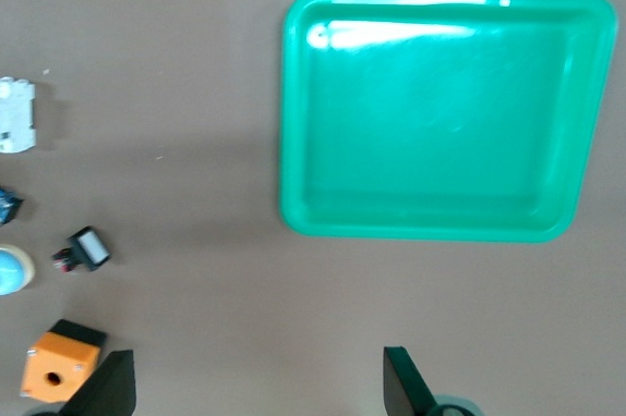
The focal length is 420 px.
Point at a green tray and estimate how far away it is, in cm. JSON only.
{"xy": [441, 108], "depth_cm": 47.0}
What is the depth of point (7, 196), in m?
0.510
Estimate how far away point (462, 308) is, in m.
0.542
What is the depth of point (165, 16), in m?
0.456
